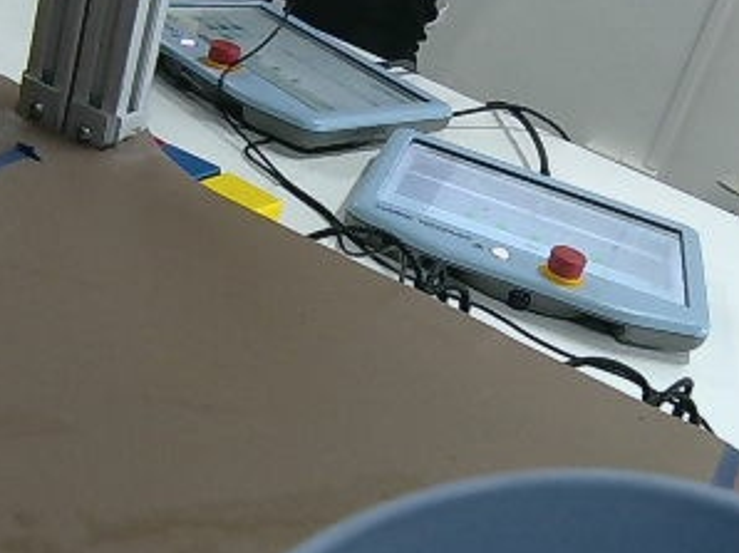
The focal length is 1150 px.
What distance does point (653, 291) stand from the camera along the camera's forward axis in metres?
0.896

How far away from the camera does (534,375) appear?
57.8 cm

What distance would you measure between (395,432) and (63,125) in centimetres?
27.9

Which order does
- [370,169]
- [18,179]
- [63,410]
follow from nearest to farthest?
[63,410] → [18,179] → [370,169]

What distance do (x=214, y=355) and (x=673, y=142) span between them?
6.839ft

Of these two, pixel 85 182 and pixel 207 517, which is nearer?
pixel 207 517

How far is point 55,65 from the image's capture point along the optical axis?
0.640 metres

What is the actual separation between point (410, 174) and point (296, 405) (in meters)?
0.487

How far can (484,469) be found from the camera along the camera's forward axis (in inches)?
19.43

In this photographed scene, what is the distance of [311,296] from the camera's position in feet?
1.917

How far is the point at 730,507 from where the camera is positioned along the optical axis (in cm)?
20.4

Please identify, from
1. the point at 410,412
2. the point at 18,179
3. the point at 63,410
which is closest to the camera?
the point at 63,410

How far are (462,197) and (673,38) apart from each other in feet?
5.203

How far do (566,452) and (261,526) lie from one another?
0.540ft

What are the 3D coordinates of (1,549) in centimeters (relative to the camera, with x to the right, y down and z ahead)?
(-11.9, 8.8, 38.1)

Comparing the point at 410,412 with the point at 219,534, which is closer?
the point at 219,534

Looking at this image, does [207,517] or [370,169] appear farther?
[370,169]

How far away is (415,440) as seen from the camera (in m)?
0.500

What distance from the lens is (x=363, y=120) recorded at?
1.033 meters

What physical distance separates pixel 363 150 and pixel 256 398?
1.909 ft

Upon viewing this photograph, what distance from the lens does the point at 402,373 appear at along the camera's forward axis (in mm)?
545

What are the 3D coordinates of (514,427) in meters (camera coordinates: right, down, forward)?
(0.068, 0.071, 0.530)

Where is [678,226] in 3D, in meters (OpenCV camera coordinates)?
(0.280, -0.045, 1.024)
